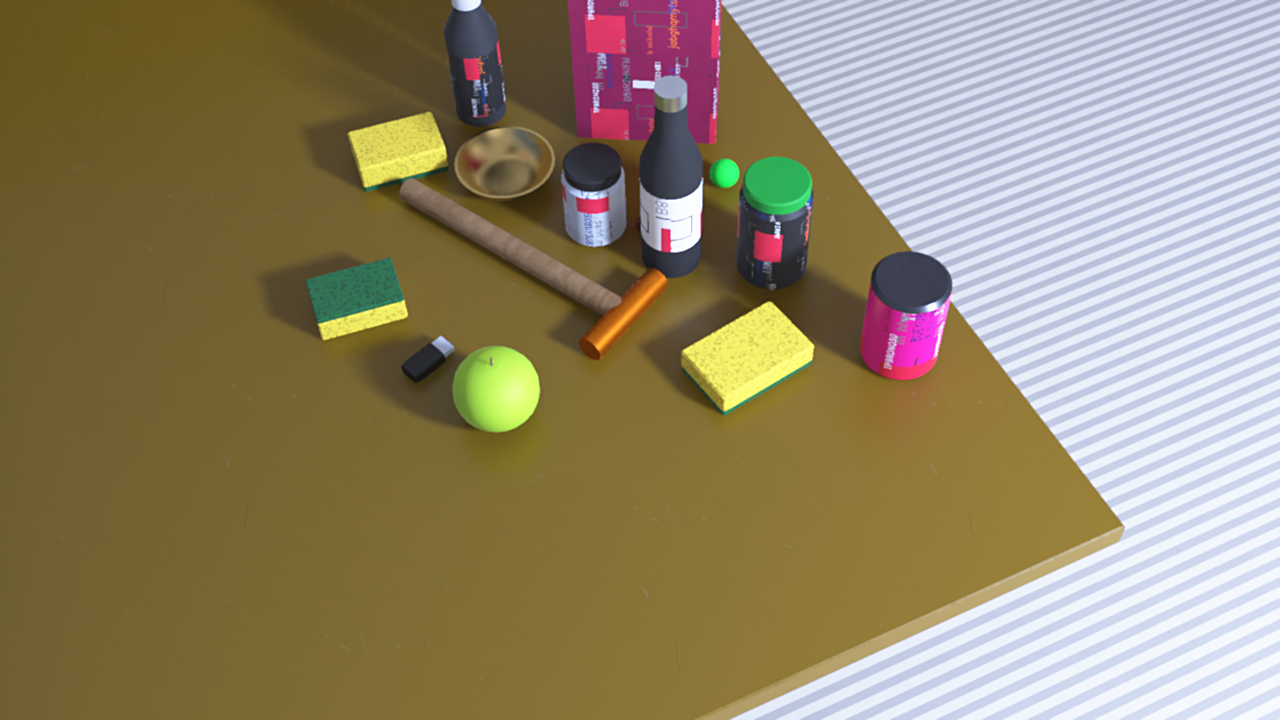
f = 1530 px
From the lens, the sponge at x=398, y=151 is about 1.60m away.
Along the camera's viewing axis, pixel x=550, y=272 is 1.52m out.
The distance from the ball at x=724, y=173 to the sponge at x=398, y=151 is 0.34m.
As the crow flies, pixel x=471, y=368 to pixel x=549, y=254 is 0.22m.
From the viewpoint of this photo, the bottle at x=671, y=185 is 1.43m away.
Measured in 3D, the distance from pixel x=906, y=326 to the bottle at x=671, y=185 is 0.25m.
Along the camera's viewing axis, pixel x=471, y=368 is 1.39m out.
